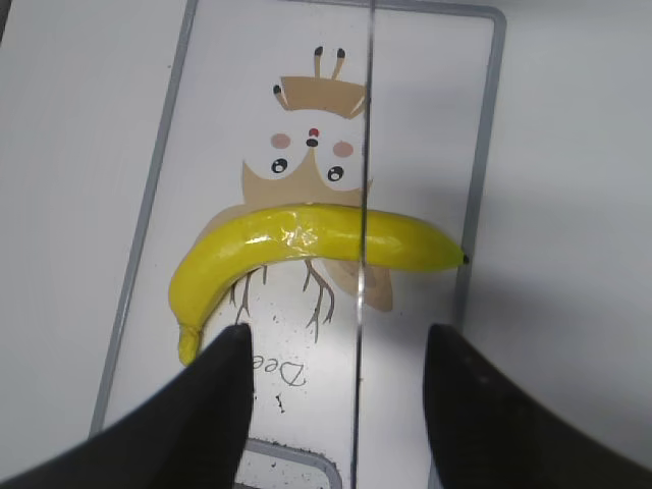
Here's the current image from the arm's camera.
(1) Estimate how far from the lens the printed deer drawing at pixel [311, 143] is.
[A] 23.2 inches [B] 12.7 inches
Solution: B
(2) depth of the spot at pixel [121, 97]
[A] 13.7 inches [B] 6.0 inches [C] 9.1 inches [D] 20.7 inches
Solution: A
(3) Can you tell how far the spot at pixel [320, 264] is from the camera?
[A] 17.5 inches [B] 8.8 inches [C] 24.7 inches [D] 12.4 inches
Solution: D
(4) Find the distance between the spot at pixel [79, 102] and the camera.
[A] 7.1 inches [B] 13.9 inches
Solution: B
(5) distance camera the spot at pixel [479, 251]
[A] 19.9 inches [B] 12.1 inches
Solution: B
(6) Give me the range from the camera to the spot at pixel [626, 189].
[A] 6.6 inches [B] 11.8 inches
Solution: B
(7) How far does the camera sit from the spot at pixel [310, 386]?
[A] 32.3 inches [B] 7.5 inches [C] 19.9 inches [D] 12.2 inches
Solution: D
